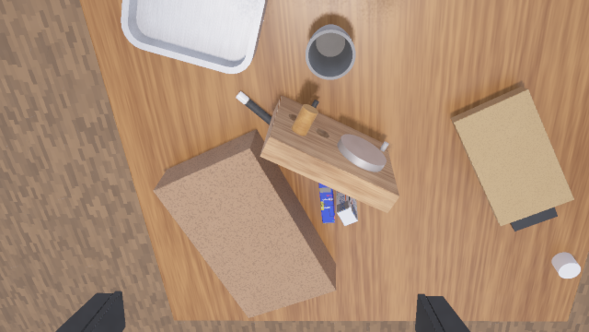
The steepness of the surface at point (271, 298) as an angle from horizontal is 0°.
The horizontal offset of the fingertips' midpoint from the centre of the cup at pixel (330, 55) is 1.9 cm.
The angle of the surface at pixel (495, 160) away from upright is 76°.
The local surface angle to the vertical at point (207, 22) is 90°.
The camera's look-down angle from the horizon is 61°.
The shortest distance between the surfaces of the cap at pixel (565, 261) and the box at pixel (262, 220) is 28.2 cm.
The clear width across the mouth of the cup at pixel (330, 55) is 4.2 cm.
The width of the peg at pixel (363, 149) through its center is 5.3 cm.
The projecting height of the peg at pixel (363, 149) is 0.8 cm.
